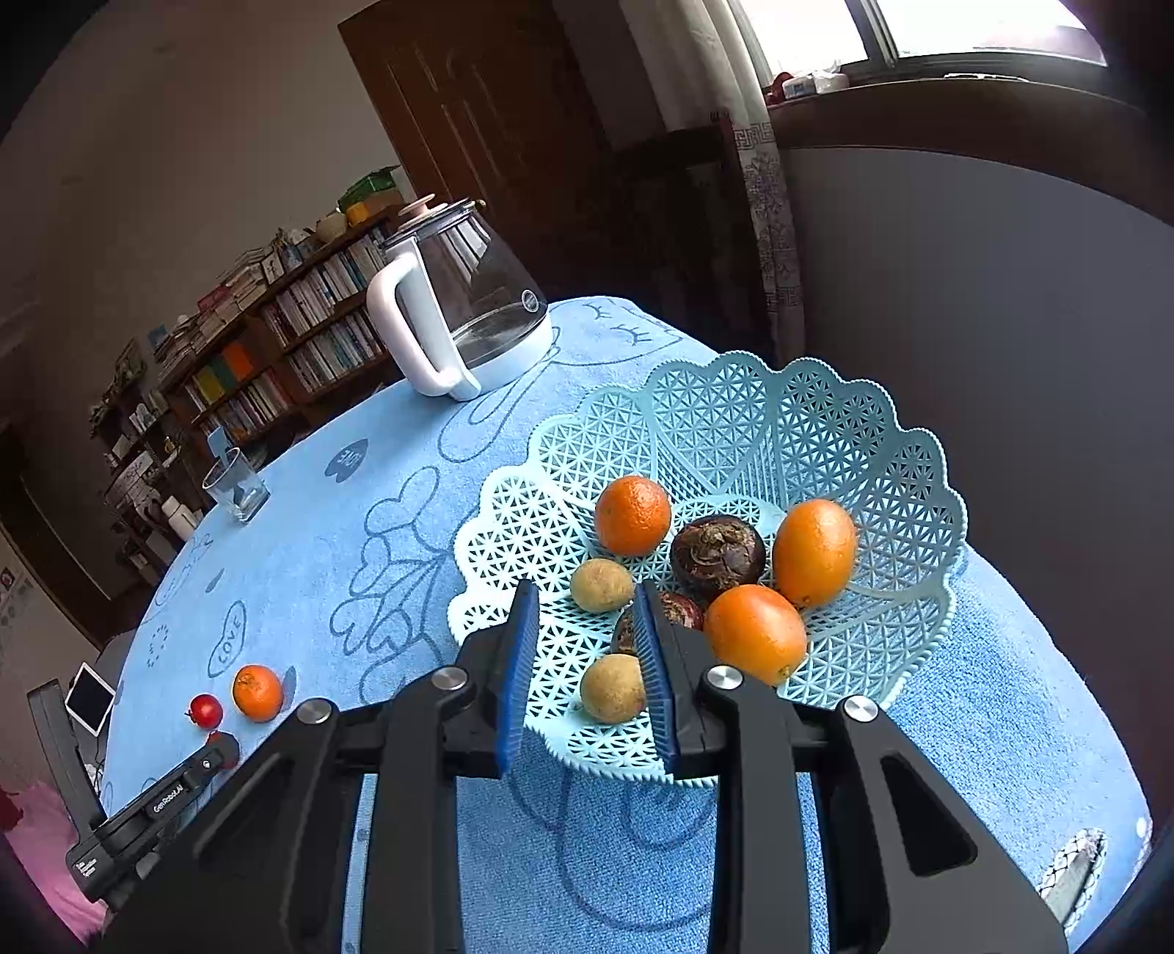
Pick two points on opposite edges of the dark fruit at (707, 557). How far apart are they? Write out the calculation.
Physical size ≈ 4.1 cm
Edges: (673, 571), (761, 537)
Apparent size = √((761 − 673)² + (571 − 537)²) = 94 px
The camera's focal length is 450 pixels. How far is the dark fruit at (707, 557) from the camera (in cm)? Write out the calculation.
Distance = focal length × physical size / apparent size = 450 × 4.1 / 94 = 19.6 cm
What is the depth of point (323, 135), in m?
1.215
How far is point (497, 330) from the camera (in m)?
0.418
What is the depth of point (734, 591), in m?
0.157
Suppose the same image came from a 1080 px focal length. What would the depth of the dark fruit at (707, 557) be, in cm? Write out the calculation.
Distance = focal length × physical size / apparent size = 1080 × 4.1 / 94 = 47.1 cm
